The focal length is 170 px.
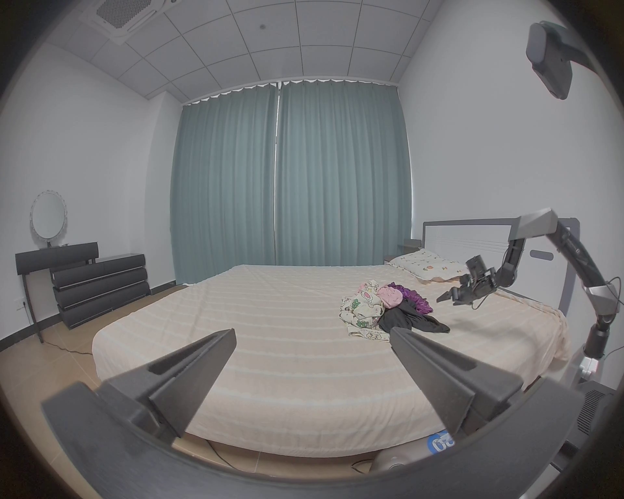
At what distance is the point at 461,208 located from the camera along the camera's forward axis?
1062 mm

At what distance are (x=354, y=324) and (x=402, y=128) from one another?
8.037 feet

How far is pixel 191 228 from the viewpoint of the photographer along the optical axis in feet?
6.728

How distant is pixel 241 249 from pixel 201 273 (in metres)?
0.752

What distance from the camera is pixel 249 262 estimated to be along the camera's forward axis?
207.4cm

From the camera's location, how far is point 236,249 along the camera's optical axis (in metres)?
2.065

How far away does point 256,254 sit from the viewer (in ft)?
6.744

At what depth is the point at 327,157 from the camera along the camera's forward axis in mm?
1871

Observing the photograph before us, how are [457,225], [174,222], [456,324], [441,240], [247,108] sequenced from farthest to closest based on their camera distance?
[174,222] → [247,108] → [441,240] → [457,225] → [456,324]

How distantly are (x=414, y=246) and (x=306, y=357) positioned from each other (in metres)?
1.799

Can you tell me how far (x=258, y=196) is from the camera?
1.964m

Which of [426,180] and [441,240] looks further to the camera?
[426,180]

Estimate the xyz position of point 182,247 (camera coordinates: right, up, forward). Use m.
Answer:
(-1.871, 0.036, 2.092)

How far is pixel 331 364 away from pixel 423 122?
90.17 inches

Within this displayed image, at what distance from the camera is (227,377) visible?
32.9 cm

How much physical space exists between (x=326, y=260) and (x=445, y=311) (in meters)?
1.484

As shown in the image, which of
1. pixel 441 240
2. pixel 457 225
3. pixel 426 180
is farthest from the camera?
pixel 426 180

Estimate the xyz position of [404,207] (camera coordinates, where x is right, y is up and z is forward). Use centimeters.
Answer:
(116.5, 52.4, 191.9)

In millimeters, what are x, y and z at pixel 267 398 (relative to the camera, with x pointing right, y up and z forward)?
(-94, -326, 288)

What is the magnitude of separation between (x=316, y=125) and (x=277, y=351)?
2317 mm

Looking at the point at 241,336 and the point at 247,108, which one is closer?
the point at 241,336

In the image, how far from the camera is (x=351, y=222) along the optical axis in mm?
1962

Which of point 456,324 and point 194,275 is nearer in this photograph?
point 456,324
